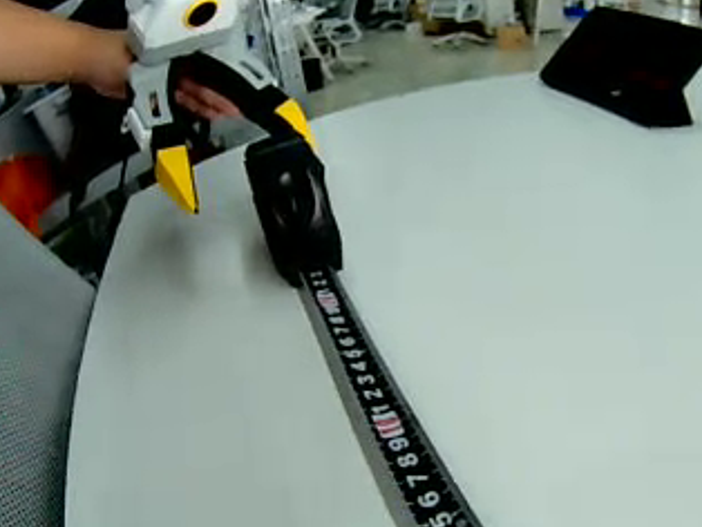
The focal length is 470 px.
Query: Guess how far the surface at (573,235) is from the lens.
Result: Roughly 282 millimeters from the viewpoint.
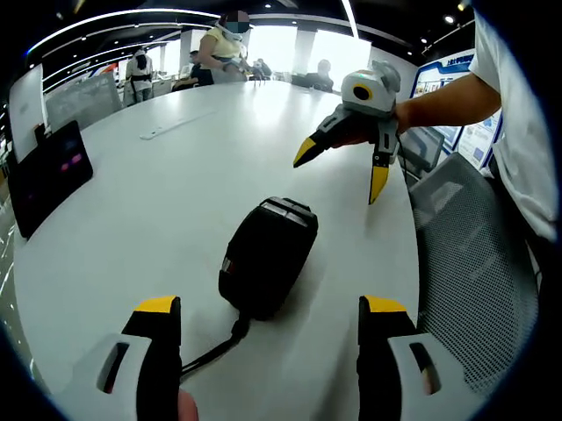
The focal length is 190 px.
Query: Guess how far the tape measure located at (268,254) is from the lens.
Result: Roughly 102 millimeters from the viewpoint.
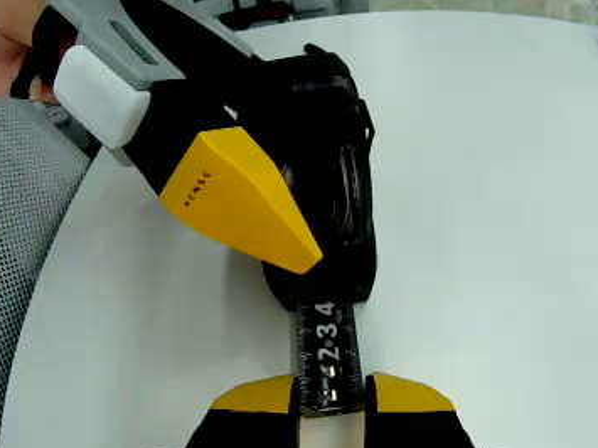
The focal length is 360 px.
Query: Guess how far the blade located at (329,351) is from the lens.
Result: Roughly 123 millimeters from the viewpoint.
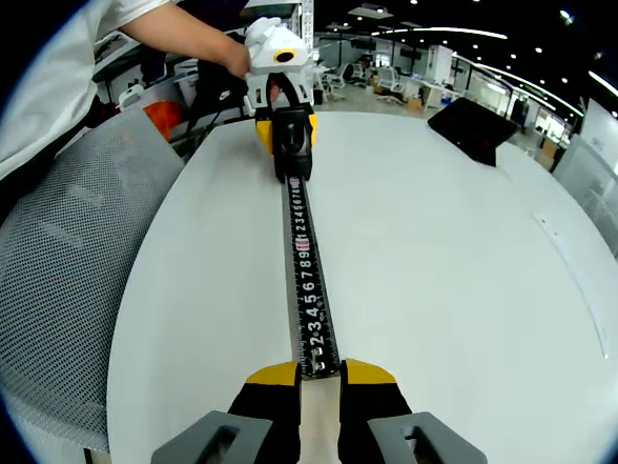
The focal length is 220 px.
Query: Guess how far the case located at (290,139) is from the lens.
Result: Roughly 244 millimeters from the viewpoint.
